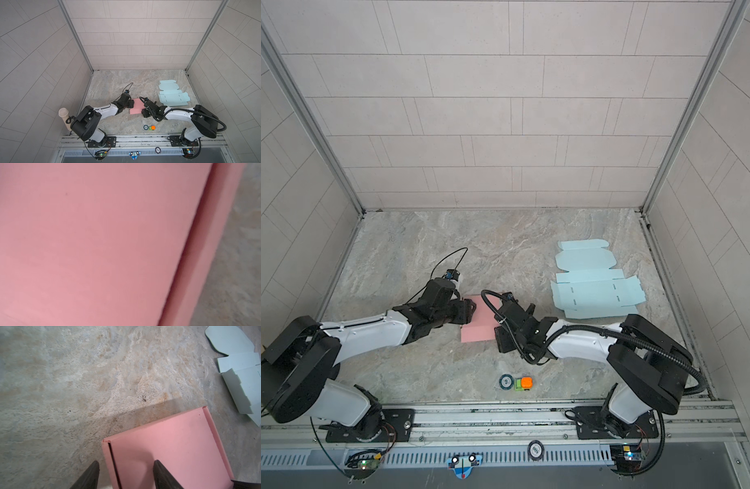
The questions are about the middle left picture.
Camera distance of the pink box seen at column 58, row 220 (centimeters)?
Roughly 8.1cm
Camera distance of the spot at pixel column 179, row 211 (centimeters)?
Roughly 8.3cm
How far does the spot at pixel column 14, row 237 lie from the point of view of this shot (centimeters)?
Roughly 7.8cm
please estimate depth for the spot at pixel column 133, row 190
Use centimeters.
Roughly 8.5cm
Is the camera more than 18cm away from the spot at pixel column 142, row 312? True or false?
False
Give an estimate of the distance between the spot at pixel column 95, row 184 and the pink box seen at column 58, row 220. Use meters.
Roughly 0.022m
